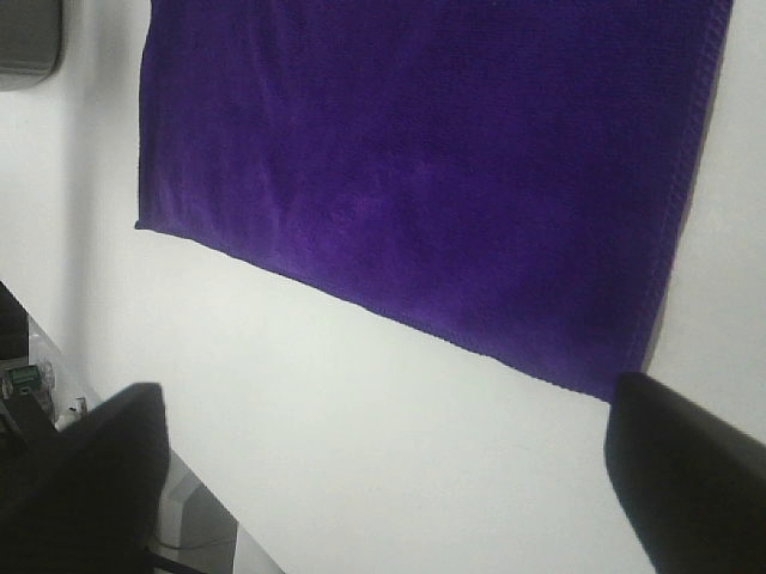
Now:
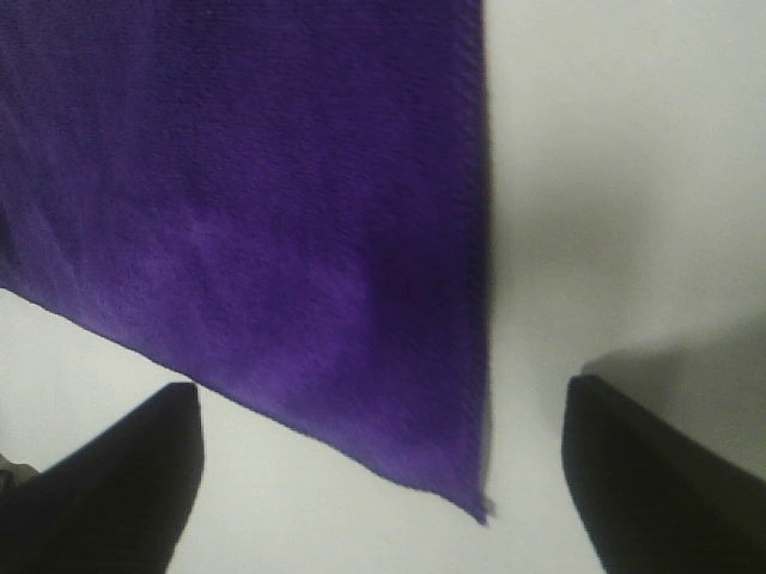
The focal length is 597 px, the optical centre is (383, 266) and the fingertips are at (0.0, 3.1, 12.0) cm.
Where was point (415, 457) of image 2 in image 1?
[582, 354]
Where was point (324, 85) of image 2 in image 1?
[580, 53]
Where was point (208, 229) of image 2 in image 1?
[431, 170]
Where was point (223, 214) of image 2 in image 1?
[449, 158]
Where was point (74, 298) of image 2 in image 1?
[268, 240]
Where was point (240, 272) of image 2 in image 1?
[447, 207]
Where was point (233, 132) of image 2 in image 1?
[483, 91]
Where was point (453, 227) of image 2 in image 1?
[670, 156]
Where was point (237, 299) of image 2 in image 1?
[437, 230]
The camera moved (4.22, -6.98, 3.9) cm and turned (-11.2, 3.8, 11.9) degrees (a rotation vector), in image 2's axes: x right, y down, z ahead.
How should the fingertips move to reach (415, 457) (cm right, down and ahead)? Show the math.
Same point in image 1: (582, 354)
Lens distortion: small
Corrected for the turn = (582, 354) rotated by (11.2, -3.8, -11.9) degrees = (540, 199)
Disparity in y = 199 - 457 = -258 px
Pixels from centre = 199 - 266 = -67 px
Depth = (focal length × move down - pixels from centre × move ahead) / disparity = (597 × (-6.98) - (-67) × 3.9) / (-258) = (-4167.06 - (-261.3)) / (-258) = -3905.76 / (-258) = 15.1 cm
Right of the camera = (x - centre x) × depth / focal length = (415 - 383) × 15.1 / 597 = 0.8 cm
Down from the camera = (y - centre y) × depth / focal length = (457 - 266) × 15.1 / 597 = 4.8 cm
From the fingertips = (right, down, depth) - fingertips = (0.8, 4.8, 15.1) - (0.0, 3.1, 12.0) = (0.8, 1.7, 3.1) cm
Between the fingers? no
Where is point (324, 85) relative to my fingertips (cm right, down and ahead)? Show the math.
Same point in image 1: (580, 53)
Lens distortion: small
Corrected for the turn = (580, 53) rotated by (11.2, -3.8, -11.9) degrees = (490, -121)
Disparity in y = -121 - 85 = -206 px
Pixels from centre = -121 - 266 = -387 px
Depth = (focal length × move down - pixels from centre × move ahead) / disparity = (597 × (-6.98) - (-387) × 3.9) / (-206) = (-4167.06 - (-1509.3)) / (-206) = -2657.76 / (-206) = 12.9 cm
Right of the camera = (x - centre x) × depth / focal length = (324 - 383) × 12.9 / 597 = -1.3 cm
Down from the camera = (y - centre y) × depth / focal length = (85 - 266) × 12.9 / 597 = -3.9 cm
From the fingertips = (right, down, depth) - fingertips = (-1.3, -3.9, 12.9) - (0.0, 3.1, 12.0) = (-1.3, -7.0, 0.9) cm
Between the fingers? no
